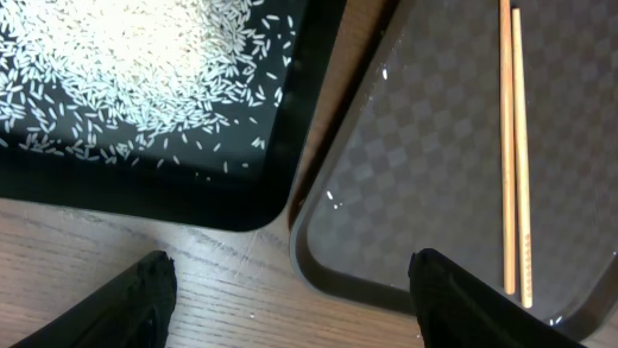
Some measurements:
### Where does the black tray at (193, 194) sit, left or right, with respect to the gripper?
left

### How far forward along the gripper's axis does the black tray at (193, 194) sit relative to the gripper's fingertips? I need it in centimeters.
12.0

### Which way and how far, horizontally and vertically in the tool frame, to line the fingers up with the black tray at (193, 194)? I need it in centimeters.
5.7 to the left; 6.1 down

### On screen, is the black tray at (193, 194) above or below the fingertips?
above

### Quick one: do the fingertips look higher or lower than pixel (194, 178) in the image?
lower

